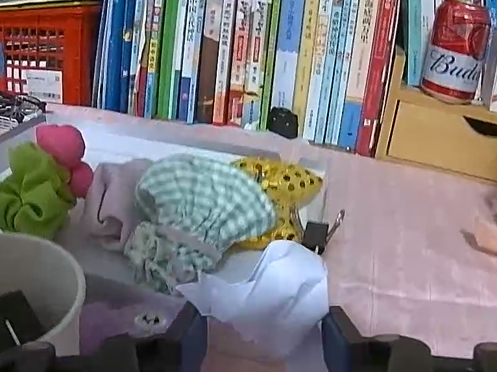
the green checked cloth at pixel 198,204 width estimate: 8.5 cm.
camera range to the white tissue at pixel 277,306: 14.0 cm.
